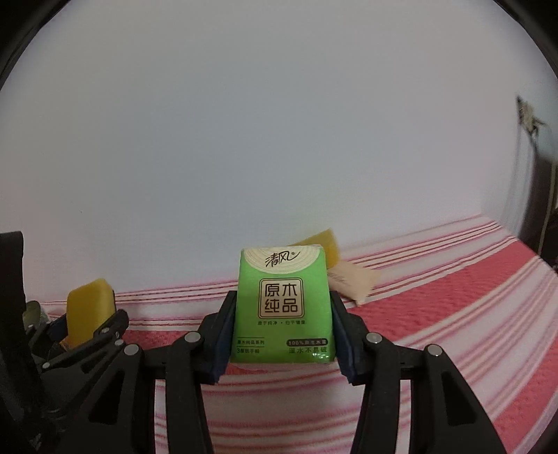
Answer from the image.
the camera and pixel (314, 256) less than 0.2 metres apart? Yep
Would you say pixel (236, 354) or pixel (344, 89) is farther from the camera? Pixel (344, 89)
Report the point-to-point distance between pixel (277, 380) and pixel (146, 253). 0.196 metres
